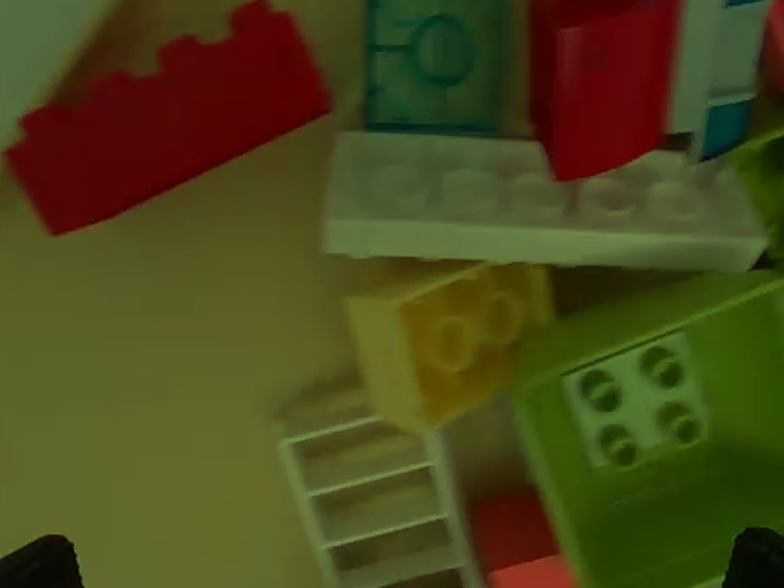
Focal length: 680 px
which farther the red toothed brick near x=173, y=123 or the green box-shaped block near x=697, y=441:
the green box-shaped block
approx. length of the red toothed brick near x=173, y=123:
66 mm
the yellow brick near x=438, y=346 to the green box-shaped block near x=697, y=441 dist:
72 mm
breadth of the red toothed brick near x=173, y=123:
22 mm
